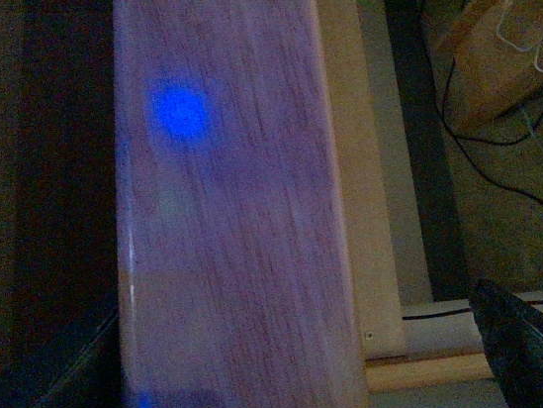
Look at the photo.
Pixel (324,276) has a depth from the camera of 7.6 cm.
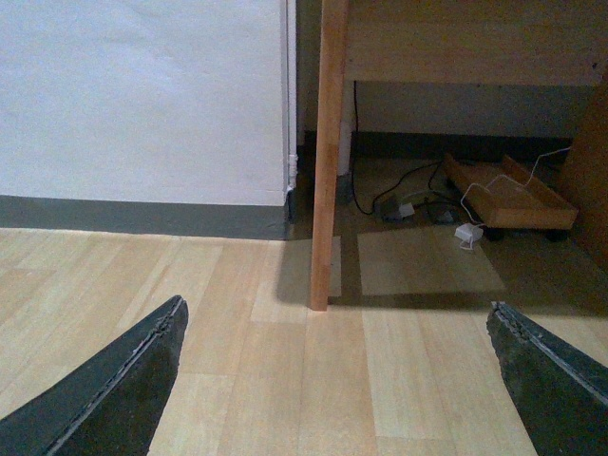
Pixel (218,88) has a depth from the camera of 88.7 cm.
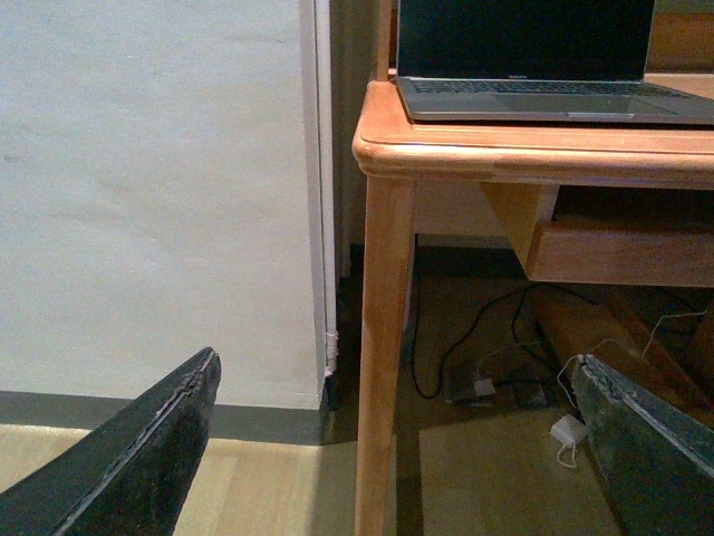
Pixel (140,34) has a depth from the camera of 55.8 cm.
